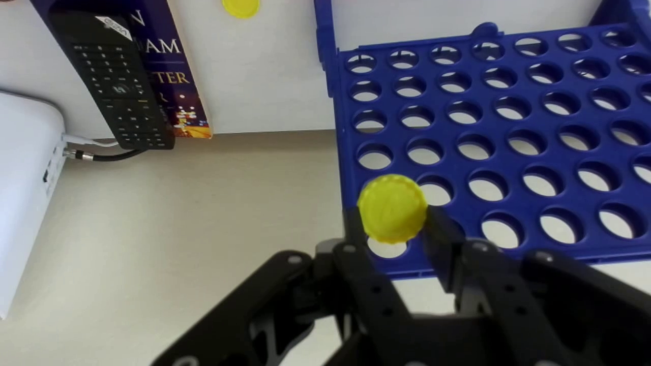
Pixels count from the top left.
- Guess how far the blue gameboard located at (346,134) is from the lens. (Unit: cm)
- 27.2 centimetres
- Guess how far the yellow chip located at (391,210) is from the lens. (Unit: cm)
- 17.1 centimetres
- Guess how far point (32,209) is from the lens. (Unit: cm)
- 37.9 centimetres
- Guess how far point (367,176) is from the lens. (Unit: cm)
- 25.0 centimetres
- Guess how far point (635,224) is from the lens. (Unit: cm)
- 22.3 centimetres
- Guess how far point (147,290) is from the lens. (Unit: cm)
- 40.7 centimetres
